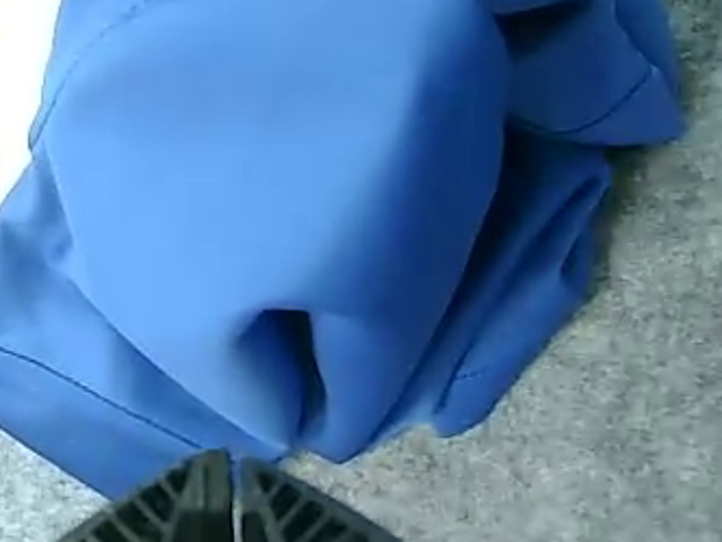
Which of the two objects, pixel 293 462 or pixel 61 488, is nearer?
pixel 293 462

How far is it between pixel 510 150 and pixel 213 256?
0.07m

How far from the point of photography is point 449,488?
0.840 feet

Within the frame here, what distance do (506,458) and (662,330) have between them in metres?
0.05

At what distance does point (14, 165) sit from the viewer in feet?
0.77

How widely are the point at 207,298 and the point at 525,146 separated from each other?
0.271 feet

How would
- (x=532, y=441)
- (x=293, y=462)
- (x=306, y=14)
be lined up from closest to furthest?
1. (x=306, y=14)
2. (x=532, y=441)
3. (x=293, y=462)

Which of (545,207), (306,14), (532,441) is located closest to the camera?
(306,14)

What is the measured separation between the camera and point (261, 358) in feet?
0.63

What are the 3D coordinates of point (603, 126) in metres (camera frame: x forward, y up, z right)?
(0.219, 0.031, 0.052)

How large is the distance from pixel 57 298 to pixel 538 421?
0.12 m

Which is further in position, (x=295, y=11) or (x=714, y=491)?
(x=714, y=491)

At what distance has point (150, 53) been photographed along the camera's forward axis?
0.18 metres

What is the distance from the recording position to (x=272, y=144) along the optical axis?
6.64 inches

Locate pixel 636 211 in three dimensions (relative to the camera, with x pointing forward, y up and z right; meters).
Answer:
(0.246, 0.014, 0.067)

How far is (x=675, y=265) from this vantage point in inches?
9.49

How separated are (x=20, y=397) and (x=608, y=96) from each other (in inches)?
6.05

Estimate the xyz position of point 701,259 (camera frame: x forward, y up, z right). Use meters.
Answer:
(0.239, 0.003, 0.080)

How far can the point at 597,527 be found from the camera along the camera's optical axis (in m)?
0.24

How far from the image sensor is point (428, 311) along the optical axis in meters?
0.18

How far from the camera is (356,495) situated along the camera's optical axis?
266 millimetres

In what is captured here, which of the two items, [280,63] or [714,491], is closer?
[280,63]

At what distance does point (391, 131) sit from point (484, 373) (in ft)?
0.32
